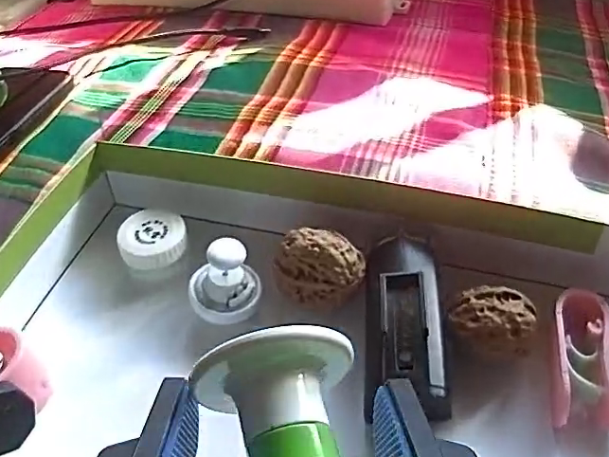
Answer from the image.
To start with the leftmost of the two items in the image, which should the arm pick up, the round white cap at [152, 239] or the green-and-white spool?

the round white cap

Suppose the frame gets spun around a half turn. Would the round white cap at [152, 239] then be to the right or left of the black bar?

right

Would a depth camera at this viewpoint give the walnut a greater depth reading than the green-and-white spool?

yes

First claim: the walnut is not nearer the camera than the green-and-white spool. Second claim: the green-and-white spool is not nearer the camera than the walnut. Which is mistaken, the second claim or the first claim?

the second claim

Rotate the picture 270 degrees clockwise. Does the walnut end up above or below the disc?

above

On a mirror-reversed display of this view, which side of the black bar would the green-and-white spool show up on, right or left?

right

